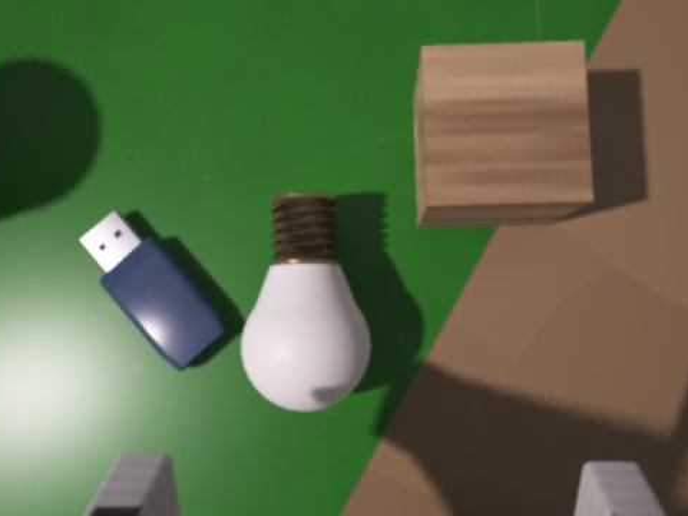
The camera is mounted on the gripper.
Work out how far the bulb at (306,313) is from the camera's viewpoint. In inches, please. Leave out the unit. 5.3
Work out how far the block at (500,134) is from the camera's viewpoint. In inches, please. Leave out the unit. 5.0
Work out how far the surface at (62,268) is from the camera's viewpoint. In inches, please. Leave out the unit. 6.6
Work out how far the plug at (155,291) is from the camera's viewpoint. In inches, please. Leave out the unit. 6.2
